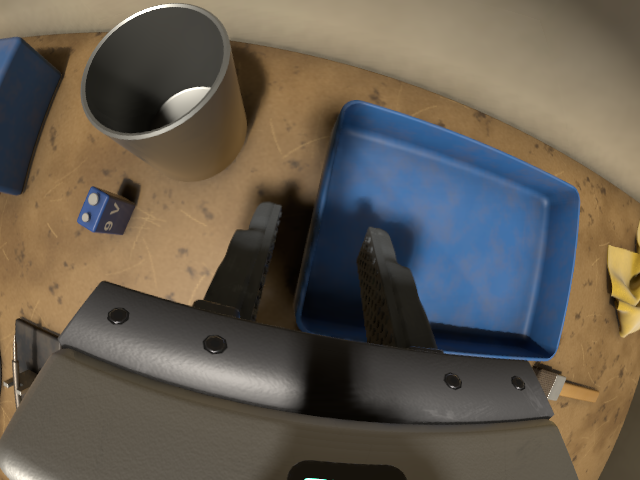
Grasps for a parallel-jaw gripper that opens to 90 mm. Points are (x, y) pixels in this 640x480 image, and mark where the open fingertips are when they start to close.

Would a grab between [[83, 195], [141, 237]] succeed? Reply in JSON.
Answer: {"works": true}

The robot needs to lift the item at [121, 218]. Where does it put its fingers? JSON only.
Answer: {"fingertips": [[98, 177], [128, 252]]}

